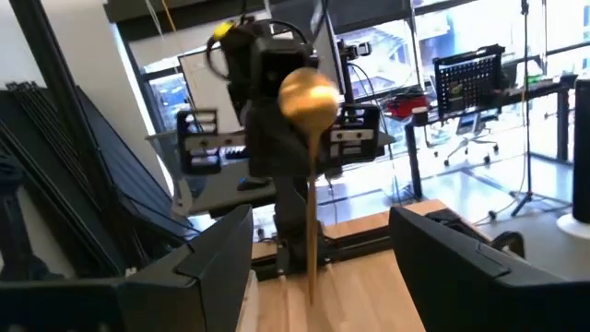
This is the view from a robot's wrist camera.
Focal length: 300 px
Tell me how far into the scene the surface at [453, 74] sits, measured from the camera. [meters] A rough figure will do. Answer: 2.06 m
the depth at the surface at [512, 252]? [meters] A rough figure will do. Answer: 0.57 m
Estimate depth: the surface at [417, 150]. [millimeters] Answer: 2626 mm
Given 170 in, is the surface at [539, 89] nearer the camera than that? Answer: Yes
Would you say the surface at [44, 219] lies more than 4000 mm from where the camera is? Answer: No
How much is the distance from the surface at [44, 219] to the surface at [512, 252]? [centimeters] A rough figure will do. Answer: 313 cm
